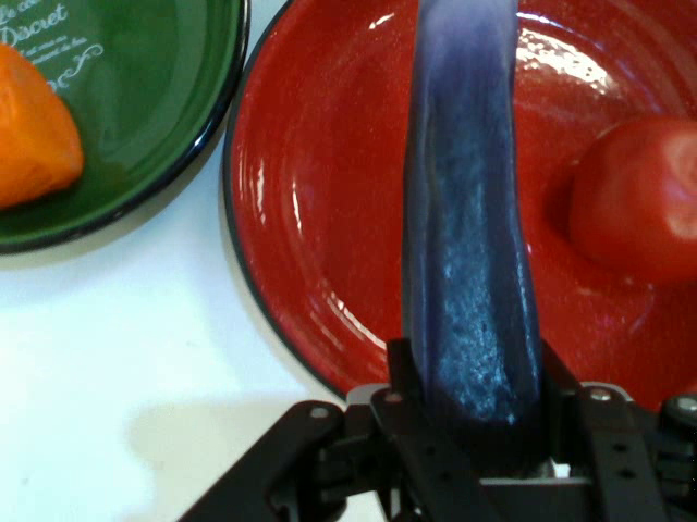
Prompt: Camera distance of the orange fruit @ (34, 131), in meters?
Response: 0.269 m

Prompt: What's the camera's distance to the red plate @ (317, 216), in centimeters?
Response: 30.7 cm

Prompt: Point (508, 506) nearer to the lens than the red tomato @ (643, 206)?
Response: yep

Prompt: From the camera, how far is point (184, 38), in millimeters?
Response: 313 mm

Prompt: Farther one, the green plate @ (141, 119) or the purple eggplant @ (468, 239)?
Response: the green plate

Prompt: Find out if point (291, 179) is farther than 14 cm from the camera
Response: yep

